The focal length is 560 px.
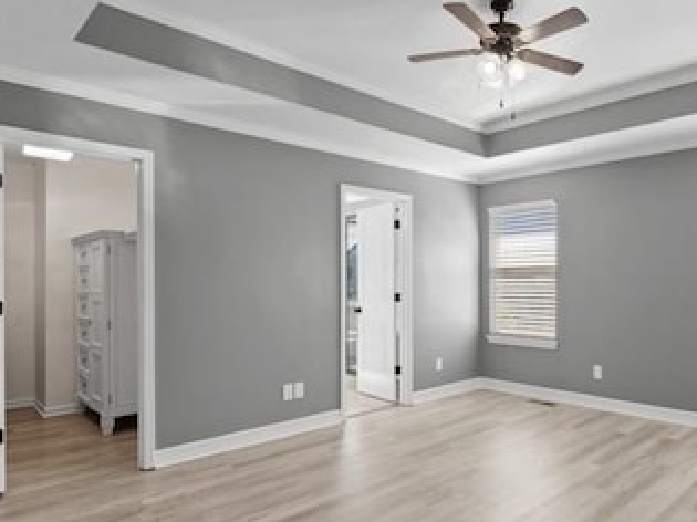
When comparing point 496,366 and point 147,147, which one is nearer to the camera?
point 147,147

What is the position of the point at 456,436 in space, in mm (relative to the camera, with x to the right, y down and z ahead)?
(911, 1442, 4424)

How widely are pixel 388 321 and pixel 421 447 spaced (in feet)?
6.43

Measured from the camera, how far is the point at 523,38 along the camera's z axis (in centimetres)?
287

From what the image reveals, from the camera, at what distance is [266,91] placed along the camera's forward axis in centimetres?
396

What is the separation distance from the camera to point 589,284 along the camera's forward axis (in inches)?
203

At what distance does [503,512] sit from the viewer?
2.91 m

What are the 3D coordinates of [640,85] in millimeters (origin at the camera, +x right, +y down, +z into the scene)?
(2269, -1367, 4003)

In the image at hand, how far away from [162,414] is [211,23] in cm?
257

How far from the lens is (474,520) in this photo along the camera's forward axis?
2.84 metres

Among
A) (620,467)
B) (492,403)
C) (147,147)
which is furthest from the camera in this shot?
(492,403)

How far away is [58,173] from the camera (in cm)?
621

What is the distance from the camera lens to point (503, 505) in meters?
3.00

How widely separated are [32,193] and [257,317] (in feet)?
10.2

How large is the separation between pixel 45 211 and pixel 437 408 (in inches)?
166

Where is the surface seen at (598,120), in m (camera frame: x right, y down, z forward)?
(2.11, -1.18, 4.39)

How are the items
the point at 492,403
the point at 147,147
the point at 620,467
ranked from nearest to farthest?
the point at 620,467
the point at 147,147
the point at 492,403

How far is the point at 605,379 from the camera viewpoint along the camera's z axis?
4.96 m

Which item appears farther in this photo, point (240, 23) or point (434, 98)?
point (434, 98)

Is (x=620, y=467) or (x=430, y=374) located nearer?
(x=620, y=467)

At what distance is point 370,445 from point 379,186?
7.96ft

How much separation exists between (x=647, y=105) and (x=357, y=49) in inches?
87.8

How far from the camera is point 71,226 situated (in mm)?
6296
